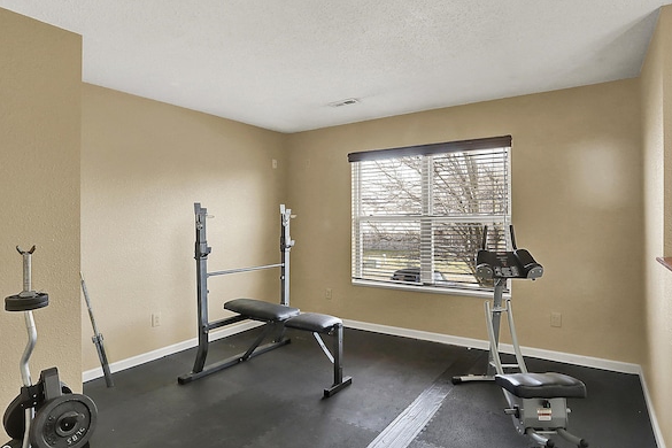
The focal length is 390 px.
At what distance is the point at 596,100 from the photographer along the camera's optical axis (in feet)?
10.5

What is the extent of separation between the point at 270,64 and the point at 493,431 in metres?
2.82

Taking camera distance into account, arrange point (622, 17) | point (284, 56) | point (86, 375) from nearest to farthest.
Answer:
point (622, 17), point (284, 56), point (86, 375)

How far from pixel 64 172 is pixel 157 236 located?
1.41 meters

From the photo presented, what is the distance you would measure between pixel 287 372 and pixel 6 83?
2.70 meters

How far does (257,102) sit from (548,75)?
8.15 feet

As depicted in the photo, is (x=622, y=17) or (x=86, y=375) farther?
(x=86, y=375)

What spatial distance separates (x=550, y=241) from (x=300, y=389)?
8.10 ft

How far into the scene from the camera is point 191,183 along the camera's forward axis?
13.1ft

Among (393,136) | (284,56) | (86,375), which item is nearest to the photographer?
(284,56)

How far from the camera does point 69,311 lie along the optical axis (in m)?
2.39

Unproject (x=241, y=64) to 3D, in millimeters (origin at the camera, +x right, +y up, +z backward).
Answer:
(-663, 1125, -2806)

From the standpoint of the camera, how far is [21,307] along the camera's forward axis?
152cm

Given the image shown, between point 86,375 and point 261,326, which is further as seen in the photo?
point 261,326

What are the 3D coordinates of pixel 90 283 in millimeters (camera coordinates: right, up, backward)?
(-1981, -477, -3247)

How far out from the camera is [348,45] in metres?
2.48

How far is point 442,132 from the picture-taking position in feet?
13.0

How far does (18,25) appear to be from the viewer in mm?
2164

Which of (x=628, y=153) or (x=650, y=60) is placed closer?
(x=650, y=60)

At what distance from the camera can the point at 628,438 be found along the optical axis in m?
2.26

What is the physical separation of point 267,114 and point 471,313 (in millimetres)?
2890

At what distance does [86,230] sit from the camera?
322 cm

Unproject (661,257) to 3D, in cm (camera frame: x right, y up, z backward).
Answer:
(173, -18, -205)
